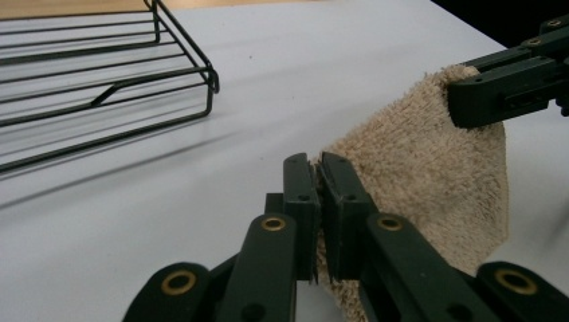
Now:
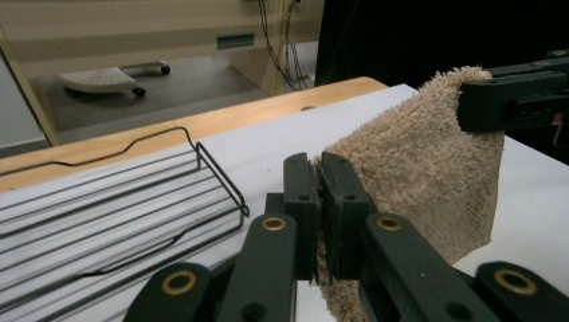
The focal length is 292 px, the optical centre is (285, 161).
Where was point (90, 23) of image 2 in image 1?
out of view
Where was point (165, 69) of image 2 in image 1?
out of view
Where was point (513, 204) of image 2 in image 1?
[535, 131]
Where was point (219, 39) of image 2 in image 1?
out of view
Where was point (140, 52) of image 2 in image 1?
out of view
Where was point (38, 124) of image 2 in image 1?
out of view
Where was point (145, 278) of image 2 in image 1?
[62, 161]
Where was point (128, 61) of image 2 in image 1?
out of view
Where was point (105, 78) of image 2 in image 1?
out of view
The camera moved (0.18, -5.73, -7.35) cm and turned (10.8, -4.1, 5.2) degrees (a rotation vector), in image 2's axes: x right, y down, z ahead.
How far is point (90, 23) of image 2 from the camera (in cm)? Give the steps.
Same point in image 1: out of view, so can't triangulate
Depth by eye ≈ 110.7 cm
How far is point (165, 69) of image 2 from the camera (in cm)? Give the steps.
Same point in image 1: out of view, so can't triangulate
Depth by eye ≈ 195.1 cm
